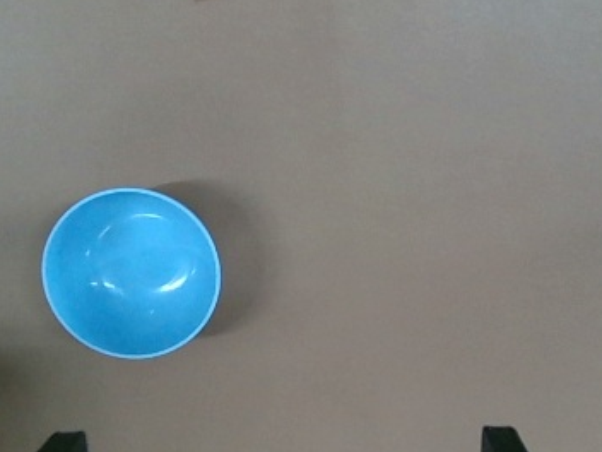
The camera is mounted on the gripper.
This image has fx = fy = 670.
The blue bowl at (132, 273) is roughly 13.4 centimeters across.
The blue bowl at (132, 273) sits 54.8 centimeters from the camera.
